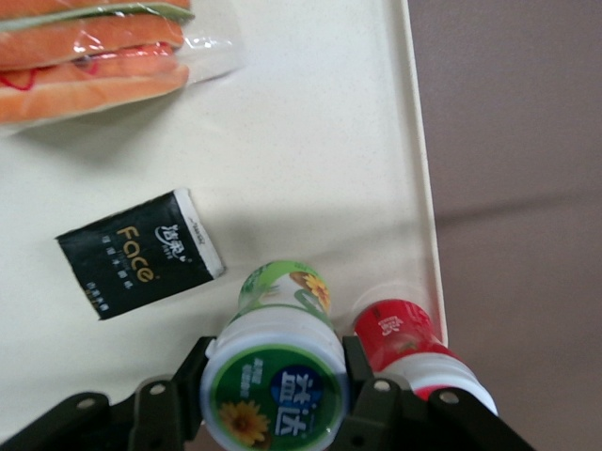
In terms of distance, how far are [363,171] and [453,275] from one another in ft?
0.29

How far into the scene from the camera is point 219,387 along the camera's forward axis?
123 millimetres

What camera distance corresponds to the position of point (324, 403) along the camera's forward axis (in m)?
0.13

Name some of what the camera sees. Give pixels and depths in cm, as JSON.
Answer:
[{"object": "black packet", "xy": [139, 254], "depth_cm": 19.5}, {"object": "wrapped sandwich", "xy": [95, 56], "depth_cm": 14.2}, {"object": "green gum", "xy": [275, 376], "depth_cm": 12.3}, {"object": "red-bodied bottle", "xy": [399, 334], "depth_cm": 19.2}, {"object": "tray", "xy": [310, 141], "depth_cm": 21.0}]

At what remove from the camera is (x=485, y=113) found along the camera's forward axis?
8.18 inches

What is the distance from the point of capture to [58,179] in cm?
21.6

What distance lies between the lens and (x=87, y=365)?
0.24 meters

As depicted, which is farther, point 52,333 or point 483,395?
point 52,333

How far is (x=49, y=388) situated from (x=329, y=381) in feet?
0.75

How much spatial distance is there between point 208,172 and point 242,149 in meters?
0.02

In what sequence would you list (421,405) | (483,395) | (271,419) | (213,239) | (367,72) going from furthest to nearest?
1. (213,239)
2. (367,72)
3. (483,395)
4. (271,419)
5. (421,405)

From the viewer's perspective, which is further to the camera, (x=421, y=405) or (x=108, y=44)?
(x=108, y=44)

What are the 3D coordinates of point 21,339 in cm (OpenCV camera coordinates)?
(-18.9, 7.6, 23.9)

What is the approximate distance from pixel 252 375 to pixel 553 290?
20.7 cm

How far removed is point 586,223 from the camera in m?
0.22

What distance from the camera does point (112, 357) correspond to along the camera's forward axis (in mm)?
241

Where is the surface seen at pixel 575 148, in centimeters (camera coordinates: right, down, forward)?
(15.9, -4.6, 21.1)

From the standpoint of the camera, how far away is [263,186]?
0.22m
